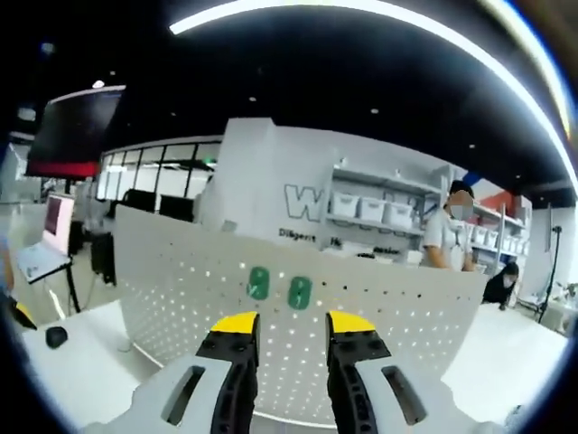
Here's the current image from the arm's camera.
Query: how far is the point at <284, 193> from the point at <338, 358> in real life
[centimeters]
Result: 272.9 cm
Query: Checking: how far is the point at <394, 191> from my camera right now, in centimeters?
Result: 247.4 cm
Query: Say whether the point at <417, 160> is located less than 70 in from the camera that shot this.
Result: No
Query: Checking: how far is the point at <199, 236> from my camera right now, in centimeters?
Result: 24.6 cm
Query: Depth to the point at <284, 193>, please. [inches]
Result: 107.9 in
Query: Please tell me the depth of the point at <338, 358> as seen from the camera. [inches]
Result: 2.4 in
